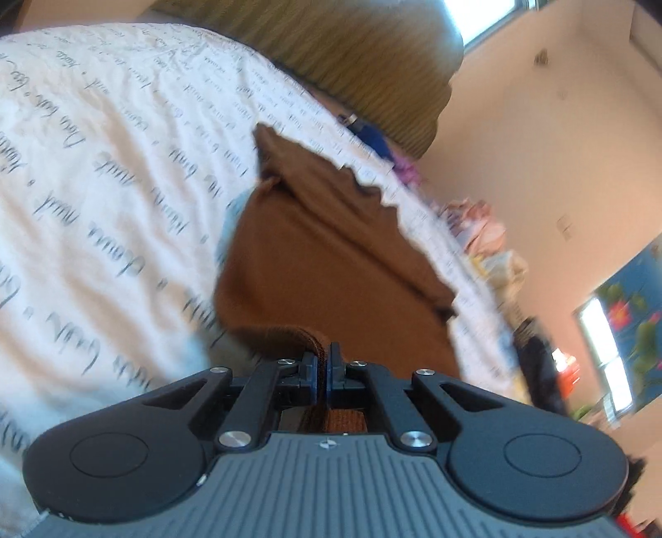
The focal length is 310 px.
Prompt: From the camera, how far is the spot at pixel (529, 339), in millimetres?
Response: 1055 millimetres

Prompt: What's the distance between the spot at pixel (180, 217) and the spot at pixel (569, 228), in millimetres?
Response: 2495 millimetres

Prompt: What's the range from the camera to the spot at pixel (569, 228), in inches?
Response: 68.9 inches

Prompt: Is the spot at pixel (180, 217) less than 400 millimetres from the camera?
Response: Yes

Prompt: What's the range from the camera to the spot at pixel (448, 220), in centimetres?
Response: 123.1 centimetres

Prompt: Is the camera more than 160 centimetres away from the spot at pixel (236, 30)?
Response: No

